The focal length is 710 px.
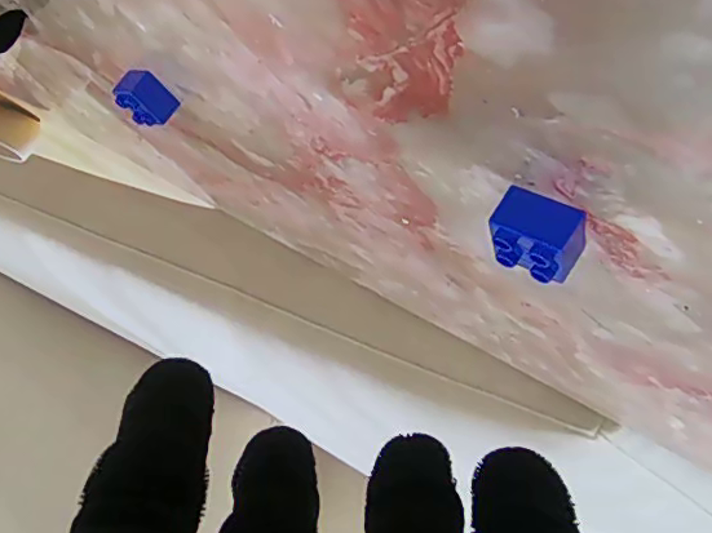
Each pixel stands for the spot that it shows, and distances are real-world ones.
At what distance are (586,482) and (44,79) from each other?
485 mm

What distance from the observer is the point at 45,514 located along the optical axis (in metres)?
0.540

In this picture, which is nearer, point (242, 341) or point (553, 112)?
point (553, 112)

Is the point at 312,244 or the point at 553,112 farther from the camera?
the point at 312,244

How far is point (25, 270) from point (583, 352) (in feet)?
1.552

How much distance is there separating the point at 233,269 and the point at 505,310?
23.3 centimetres

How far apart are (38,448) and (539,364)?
40.3 cm

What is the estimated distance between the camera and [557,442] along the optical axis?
0.498 metres

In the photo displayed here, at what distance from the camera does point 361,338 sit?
53.4cm

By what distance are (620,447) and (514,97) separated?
31.4 cm

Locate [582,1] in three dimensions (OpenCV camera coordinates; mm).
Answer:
(58, -71, 206)

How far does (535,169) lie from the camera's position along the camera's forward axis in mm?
287

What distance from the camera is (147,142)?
52.0cm

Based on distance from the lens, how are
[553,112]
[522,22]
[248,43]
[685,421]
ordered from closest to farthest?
[522,22]
[553,112]
[248,43]
[685,421]

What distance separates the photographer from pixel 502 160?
293 millimetres

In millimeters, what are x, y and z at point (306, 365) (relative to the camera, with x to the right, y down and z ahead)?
(-38, 74, 530)

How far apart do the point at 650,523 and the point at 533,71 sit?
340 millimetres

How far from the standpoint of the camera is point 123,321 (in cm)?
57.8

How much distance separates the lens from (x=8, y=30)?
1.436 ft

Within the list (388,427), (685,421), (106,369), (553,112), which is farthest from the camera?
(106,369)

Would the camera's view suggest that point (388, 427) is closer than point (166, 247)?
Yes

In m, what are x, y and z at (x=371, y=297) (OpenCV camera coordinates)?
(0.009, 0.024, 0.544)

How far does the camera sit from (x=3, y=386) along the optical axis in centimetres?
58.4
